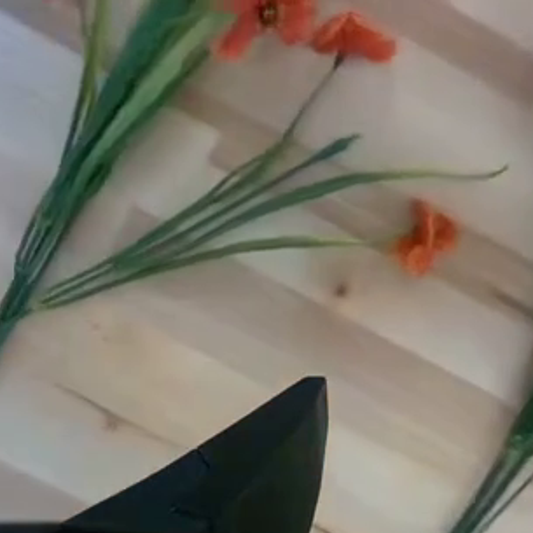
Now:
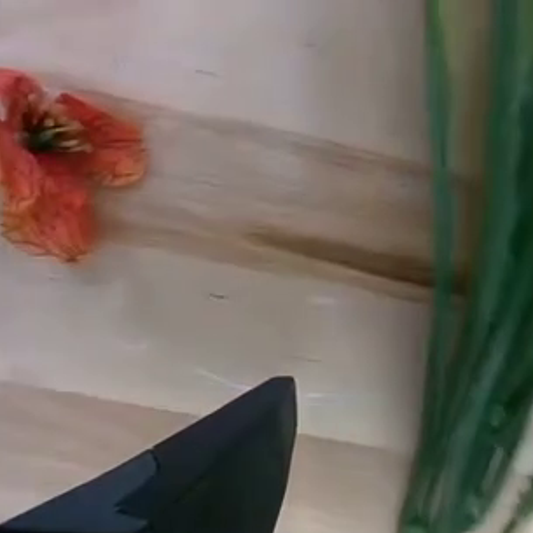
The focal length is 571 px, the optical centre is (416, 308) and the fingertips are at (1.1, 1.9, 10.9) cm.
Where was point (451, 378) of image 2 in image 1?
out of view
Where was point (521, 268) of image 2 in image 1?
out of view
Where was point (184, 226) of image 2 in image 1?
[459, 275]
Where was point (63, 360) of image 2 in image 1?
[382, 319]
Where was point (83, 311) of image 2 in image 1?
[400, 299]
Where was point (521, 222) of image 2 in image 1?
out of view
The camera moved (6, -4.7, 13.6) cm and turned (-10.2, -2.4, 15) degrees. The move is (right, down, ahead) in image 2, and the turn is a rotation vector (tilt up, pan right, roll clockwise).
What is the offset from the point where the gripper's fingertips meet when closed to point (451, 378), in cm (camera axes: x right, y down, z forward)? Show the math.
Same point in image 1: out of view, so can't triangulate
Estimated depth: about 11.3 cm
Right of the camera = (x - centre x) * depth / focal length = (451 - 416) * 11.3 / 571 = 0.7 cm
Down from the camera = (y - centre y) * depth / focal length = (378 - 308) * 11.3 / 571 = 1.4 cm
Offset = (right, down, depth) - fingertips = (0.7, 1.4, 11.3) - (1.1, 1.9, 10.9) = (-0.4, -0.5, 0.4) cm
Between the fingers? maybe
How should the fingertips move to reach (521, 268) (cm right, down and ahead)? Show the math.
Same point in image 1: out of view, so can't triangulate
Estimated depth: about 10.5 cm
Right of the camera = (x - centre x) * depth / focal length = (521 - 416) * 10.5 / 571 = 1.9 cm
Down from the camera = (y - centre y) * depth / focal length = (268 - 308) * 10.5 / 571 = -0.7 cm
Offset = (right, down, depth) - fingertips = (1.9, -0.7, 10.5) - (1.1, 1.9, 10.9) = (0.8, -2.6, -0.4) cm
Between the fingers? no
